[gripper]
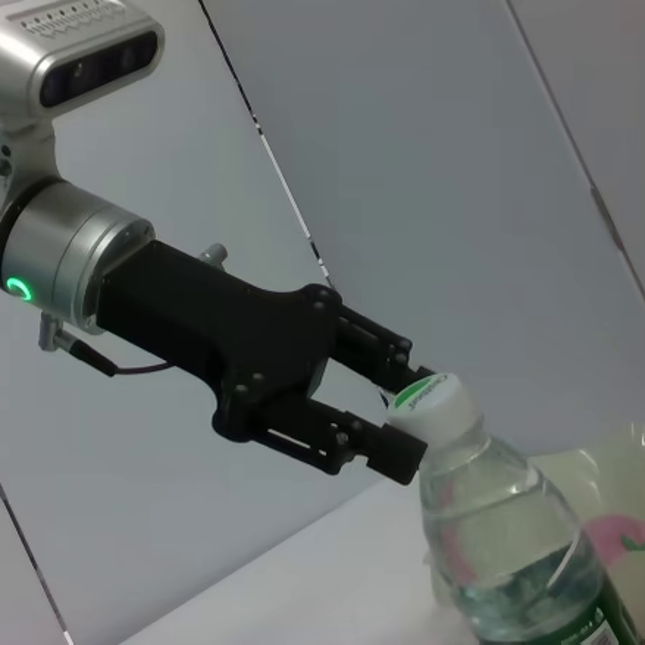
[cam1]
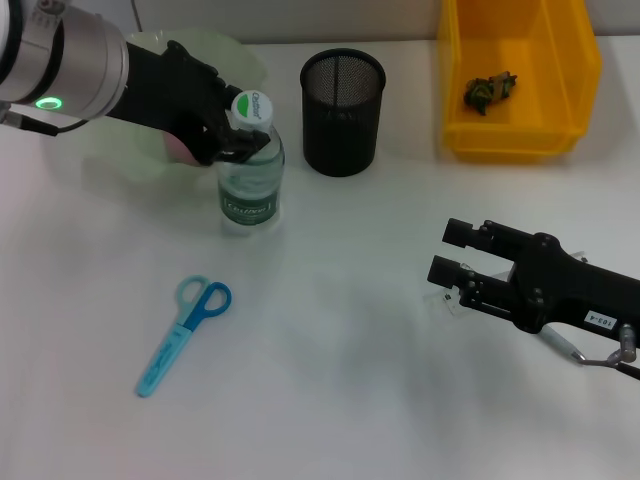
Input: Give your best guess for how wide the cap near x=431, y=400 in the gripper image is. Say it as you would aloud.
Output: three centimetres
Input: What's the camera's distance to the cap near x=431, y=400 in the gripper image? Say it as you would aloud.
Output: thirty-seven centimetres
